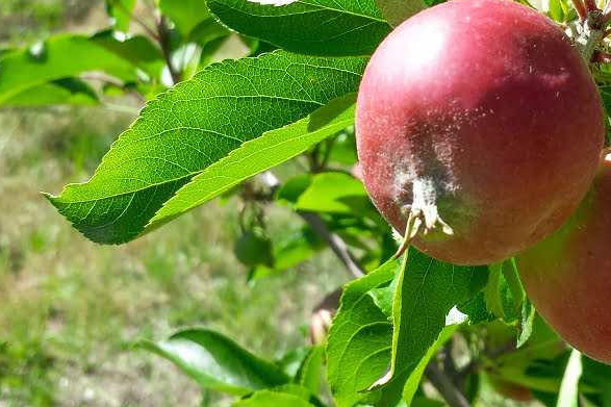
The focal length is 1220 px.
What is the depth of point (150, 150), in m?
0.293
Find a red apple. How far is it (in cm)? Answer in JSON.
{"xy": [478, 128], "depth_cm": 23.6}
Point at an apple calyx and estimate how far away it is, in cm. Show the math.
Pixel: (423, 213)
Edge pixels: (400, 256), (431, 180)
Apparent size = √((431 - 400)² + (256 - 180)²) = 82 px
Real size ≈ 1.6 cm
Depth = focal length × real size / apparent size = 1220 × 1.6 / 82 = 23.8 cm
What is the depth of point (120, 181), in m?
0.295
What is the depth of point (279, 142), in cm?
28.3
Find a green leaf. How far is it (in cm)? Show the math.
Pixel: (204, 135)
Edge pixels: (67, 217), (363, 60)
Apparent size = √((363 - 67)² + (217 - 60)²) = 335 px
Real size ≈ 8.0 cm
Depth = focal length × real size / apparent size = 1220 × 8.0 / 335 = 29.1 cm
